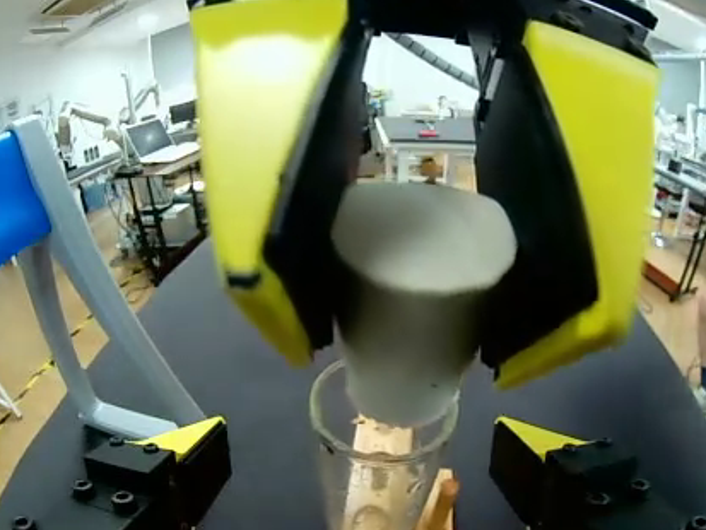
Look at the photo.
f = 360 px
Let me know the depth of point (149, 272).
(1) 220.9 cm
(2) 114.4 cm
1

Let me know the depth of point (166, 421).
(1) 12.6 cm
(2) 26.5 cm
2

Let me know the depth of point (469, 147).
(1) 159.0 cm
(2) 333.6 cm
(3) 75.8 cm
1

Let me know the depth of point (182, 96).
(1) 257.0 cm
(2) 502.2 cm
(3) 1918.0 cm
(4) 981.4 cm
2

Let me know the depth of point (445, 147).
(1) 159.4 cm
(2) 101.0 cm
1

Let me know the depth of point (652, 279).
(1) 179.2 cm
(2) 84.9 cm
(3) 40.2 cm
1

